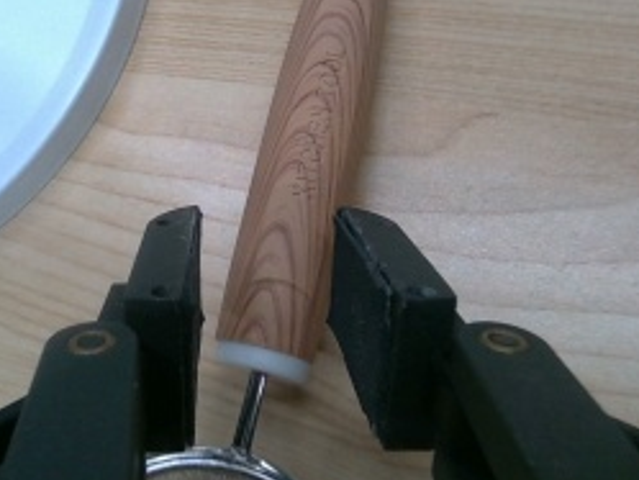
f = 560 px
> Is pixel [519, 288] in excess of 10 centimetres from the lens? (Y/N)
Y
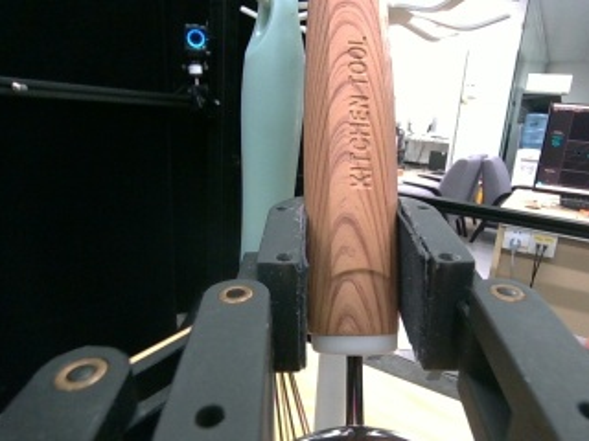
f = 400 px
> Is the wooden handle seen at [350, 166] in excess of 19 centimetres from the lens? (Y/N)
N
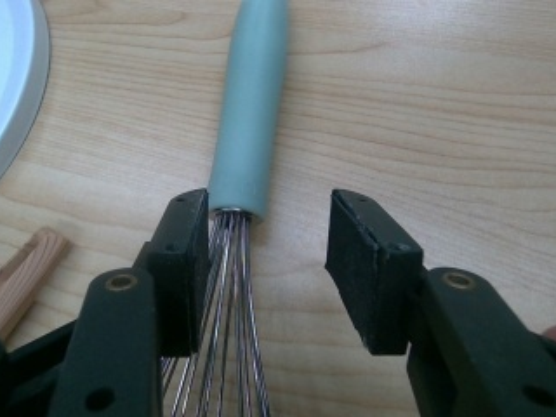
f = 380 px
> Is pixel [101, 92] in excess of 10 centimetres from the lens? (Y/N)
Y
